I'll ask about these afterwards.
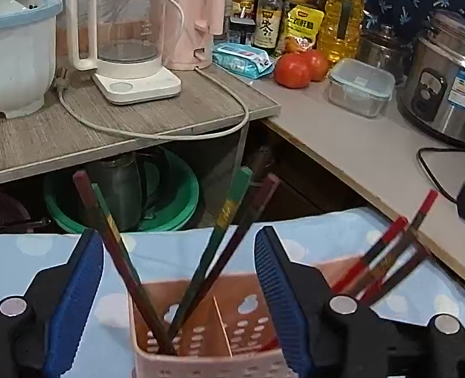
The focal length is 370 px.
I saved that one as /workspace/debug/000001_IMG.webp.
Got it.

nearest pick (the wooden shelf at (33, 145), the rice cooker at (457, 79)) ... the wooden shelf
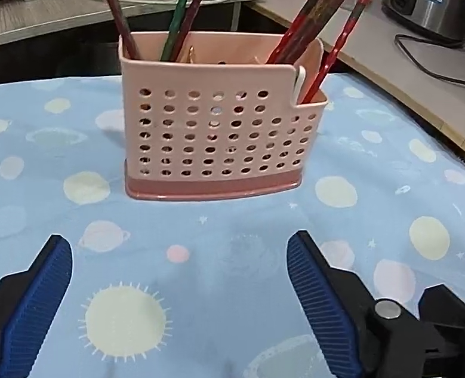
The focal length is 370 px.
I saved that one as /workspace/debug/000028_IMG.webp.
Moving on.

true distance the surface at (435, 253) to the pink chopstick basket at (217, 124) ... 27 cm
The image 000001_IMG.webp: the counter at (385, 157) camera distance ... 64 cm
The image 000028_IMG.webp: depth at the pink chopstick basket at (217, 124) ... 31 cm
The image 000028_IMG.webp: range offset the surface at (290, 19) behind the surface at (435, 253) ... 31 cm
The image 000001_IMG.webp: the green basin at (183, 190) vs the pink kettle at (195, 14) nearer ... the pink kettle
